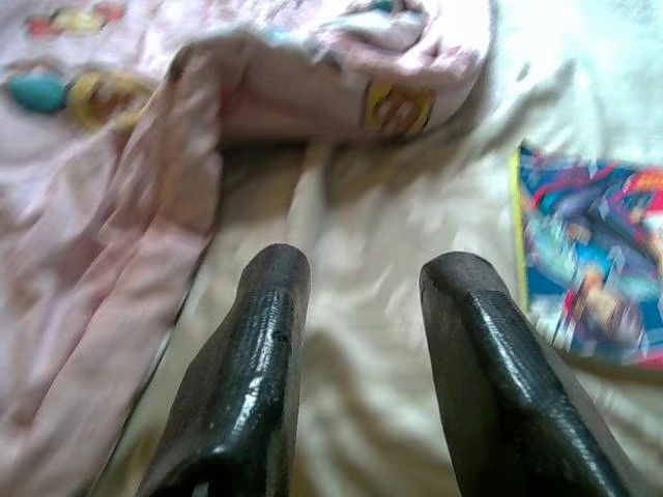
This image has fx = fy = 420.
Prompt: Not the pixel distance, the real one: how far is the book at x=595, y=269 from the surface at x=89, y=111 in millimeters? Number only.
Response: 414

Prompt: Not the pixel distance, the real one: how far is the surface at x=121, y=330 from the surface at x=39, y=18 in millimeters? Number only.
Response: 491

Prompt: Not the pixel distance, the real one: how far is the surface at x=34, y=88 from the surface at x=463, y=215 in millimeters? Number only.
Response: 357

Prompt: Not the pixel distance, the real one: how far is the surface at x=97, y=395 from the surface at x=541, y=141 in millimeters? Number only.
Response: 440

